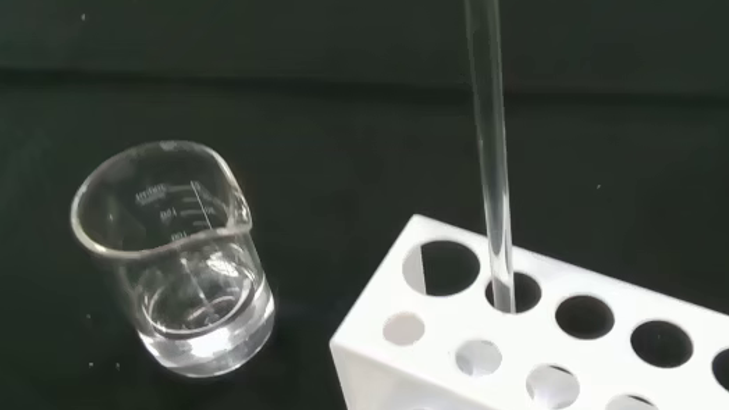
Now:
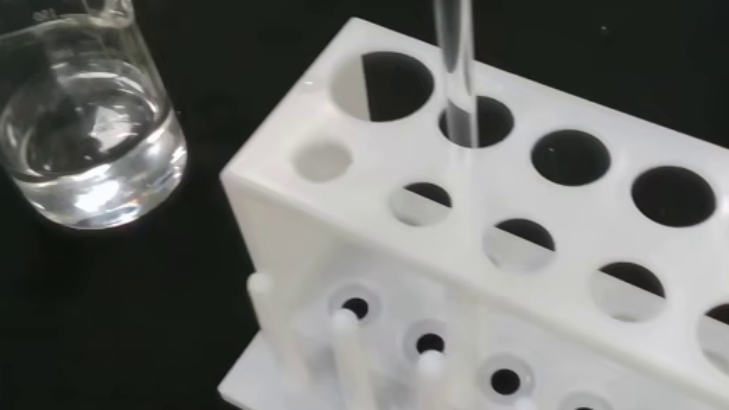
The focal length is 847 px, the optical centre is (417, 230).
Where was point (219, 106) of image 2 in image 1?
[295, 266]
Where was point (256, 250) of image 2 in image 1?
[350, 394]
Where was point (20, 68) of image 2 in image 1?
[166, 264]
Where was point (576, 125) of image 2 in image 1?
[587, 292]
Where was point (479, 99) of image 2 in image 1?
[515, 275]
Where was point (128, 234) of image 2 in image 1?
[233, 378]
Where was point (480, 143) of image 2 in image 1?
[517, 309]
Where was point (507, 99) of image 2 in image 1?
[535, 273]
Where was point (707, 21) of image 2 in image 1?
[681, 175]
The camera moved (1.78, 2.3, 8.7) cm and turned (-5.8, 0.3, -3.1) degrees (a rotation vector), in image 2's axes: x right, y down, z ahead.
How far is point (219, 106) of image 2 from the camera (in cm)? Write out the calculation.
In image 1: (295, 266)
Lens distortion: small
With the camera's turn undone = (295, 266) rotated by (5.8, -0.3, 3.1) degrees = (291, 173)
Parallax in x = 291 − 219 = 72 px
Pixels from centre = 291 − 417 = -126 px
Depth = (focal length × move right − pixels from centre × move ahead) ÷ parallax = (847 × 1.78 − (-126) × 8.7) ÷ 72 = (1507.66 − (-1096.2)) ÷ 72 = 2603.86 ÷ 72 = 36.2 cm
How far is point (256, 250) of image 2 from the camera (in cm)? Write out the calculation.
In image 1: (350, 394)
Lens distortion: small
With the camera's turn undone = (350, 394) rotated by (5.8, -0.3, 3.1) degrees = (340, 303)
Parallax in x = 340 − 256 = 84 px
Pixels from centre = 340 − 417 = -77 px
Depth = (focal length × move right − pixels from centre × move ahead) ÷ parallax = (847 × 1.78 − (-77) × 8.7) ÷ 84 = (1507.66 − (-669.9)) ÷ 84 = 2177.56 ÷ 84 = 25.9 cm
